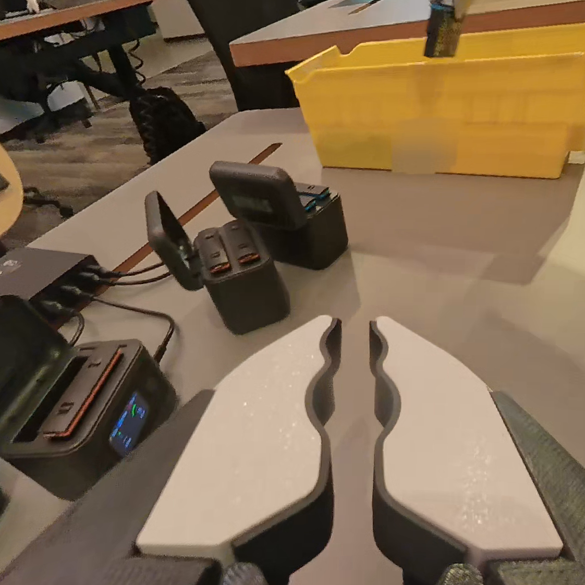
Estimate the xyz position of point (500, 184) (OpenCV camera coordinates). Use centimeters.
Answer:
(20.5, -10.3, 40.0)

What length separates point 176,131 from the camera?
2.52m

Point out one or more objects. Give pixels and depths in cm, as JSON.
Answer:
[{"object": "grey bench", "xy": [535, 284], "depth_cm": 27.6}]

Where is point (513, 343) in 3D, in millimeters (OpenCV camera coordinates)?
(138, 32, 239)

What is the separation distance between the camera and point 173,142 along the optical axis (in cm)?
251.3

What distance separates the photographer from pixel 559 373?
0.699 feet

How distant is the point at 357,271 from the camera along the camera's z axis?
0.34 meters

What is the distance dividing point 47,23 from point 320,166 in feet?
5.11

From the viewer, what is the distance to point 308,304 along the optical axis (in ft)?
1.06

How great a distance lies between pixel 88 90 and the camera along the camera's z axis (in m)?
5.10

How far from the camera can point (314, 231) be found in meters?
0.33

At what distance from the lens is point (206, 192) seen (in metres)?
0.55
